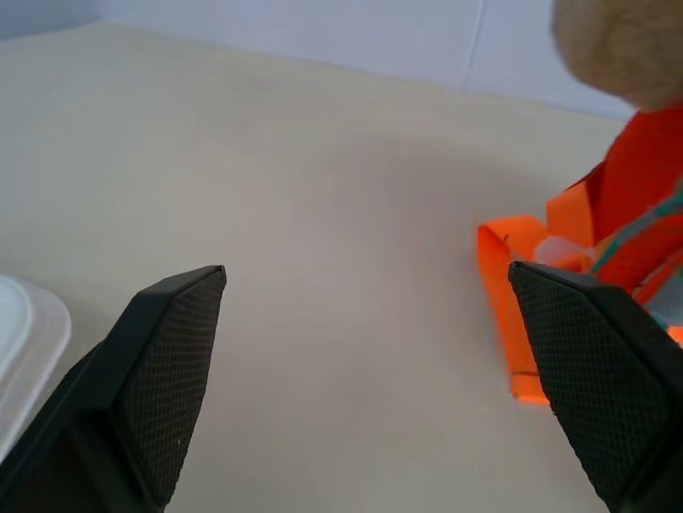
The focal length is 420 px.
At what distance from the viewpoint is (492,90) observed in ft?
1.665

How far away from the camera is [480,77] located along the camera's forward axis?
503 millimetres

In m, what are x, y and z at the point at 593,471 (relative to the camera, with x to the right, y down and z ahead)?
(0.044, 0.037, 0.071)

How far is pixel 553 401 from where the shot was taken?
0.276ft

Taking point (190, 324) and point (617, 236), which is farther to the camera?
point (617, 236)

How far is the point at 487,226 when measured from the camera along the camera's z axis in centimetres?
22.6

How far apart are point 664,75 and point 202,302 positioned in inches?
7.03

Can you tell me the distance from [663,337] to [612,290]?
0.039 ft

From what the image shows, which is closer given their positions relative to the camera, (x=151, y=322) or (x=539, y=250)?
(x=151, y=322)

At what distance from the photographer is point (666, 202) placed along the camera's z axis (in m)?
0.146

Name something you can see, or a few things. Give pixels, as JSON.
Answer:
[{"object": "orange webbing strap", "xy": [511, 310]}]

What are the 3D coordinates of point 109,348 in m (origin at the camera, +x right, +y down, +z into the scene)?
(-0.034, 0.014, 0.063)

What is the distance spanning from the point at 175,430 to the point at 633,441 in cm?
7.3

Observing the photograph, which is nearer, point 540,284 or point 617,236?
point 540,284

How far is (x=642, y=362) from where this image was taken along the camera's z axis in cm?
6.1

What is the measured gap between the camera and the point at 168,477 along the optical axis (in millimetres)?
70

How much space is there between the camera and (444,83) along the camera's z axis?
522 millimetres
